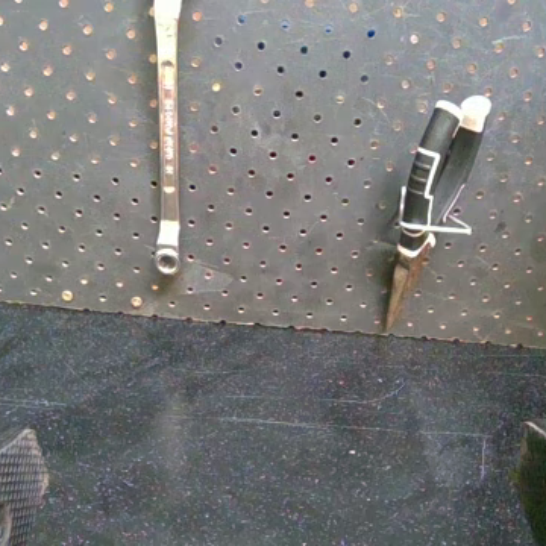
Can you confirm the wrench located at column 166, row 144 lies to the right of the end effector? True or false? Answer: False.
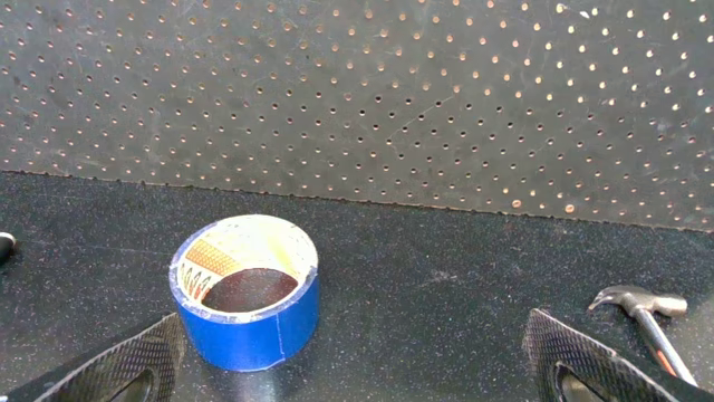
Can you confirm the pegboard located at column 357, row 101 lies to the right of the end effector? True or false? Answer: False.
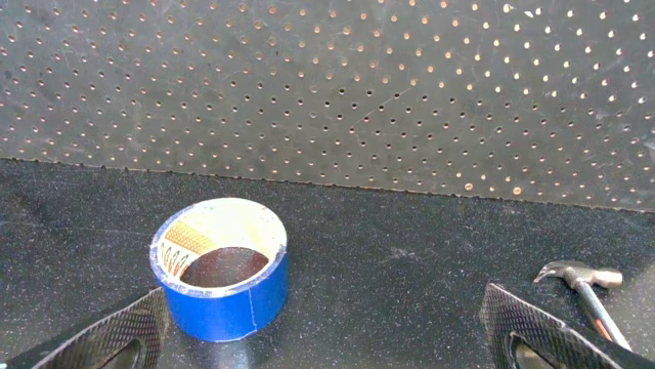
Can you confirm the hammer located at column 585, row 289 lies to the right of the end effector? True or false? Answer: True.
